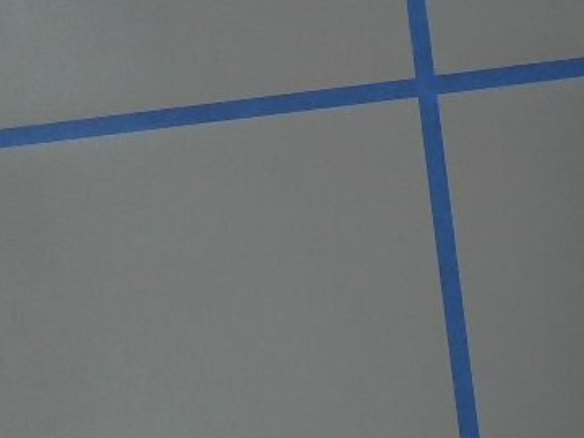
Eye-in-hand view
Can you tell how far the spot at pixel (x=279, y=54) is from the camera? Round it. 39 centimetres
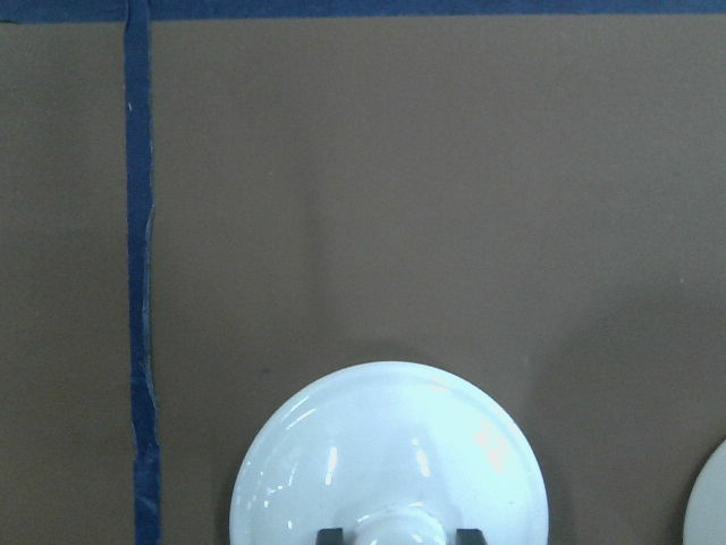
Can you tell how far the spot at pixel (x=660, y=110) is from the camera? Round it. 20 centimetres
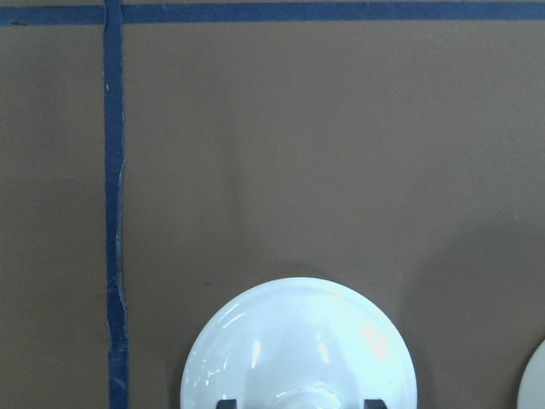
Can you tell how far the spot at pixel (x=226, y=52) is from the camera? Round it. 19 centimetres
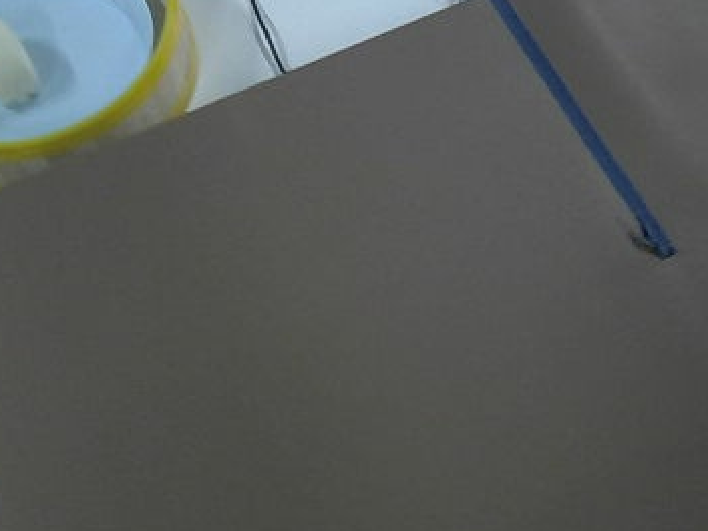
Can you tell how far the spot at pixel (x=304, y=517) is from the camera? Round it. 48 centimetres
